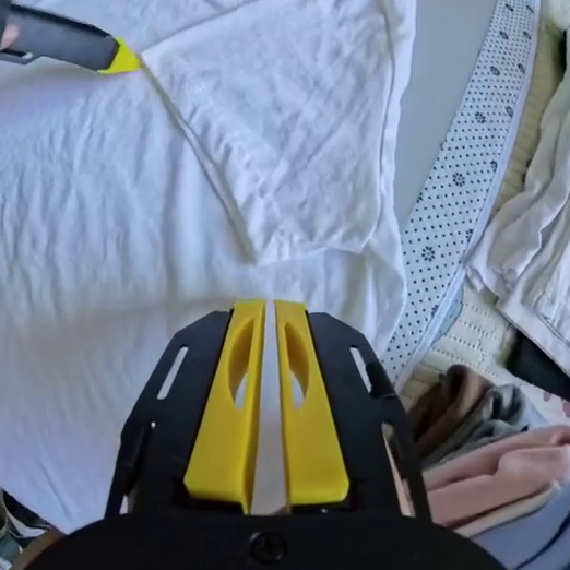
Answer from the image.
Input: What's the straight distance from the spot at pixel (x=468, y=380) over to the spot at pixel (x=407, y=142)?
A. 148 millimetres
B. 493 millimetres
C. 222 millimetres
D. 331 millimetres
Output: C
Input: So how far is the spot at pixel (x=382, y=342) from the spot at pixel (x=360, y=309)?
A. 20 millimetres
B. 34 millimetres
C. 60 millimetres
D. 105 millimetres
Output: B
Input: How far is the spot at pixel (x=508, y=259) away from the spot at pixel (x=170, y=56)?
A. 252 millimetres
B. 383 millimetres
Output: B
Input: Estimate how far from the lens the spot at pixel (x=360, y=309) is.
A. 503 millimetres
B. 251 millimetres
C. 125 millimetres
Output: B
Input: How far is the spot at pixel (x=468, y=380) from me, looking through this camera?
A. 238 millimetres
B. 115 millimetres
Output: A
